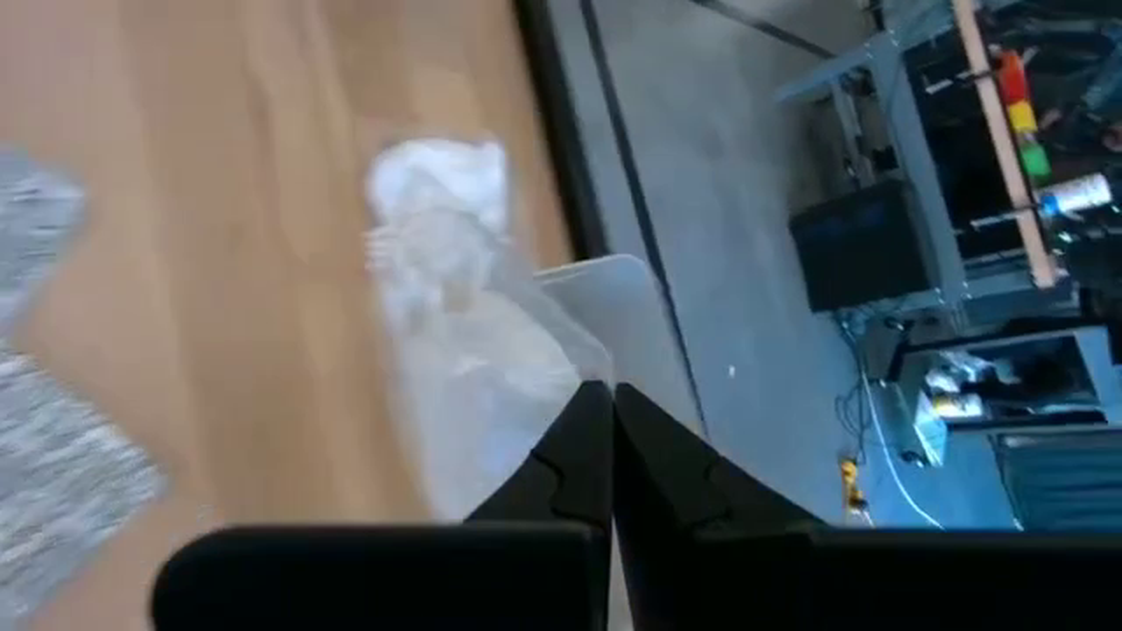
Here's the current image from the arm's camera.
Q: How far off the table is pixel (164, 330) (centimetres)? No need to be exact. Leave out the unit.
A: 0
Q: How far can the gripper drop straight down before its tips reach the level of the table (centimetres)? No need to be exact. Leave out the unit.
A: 20
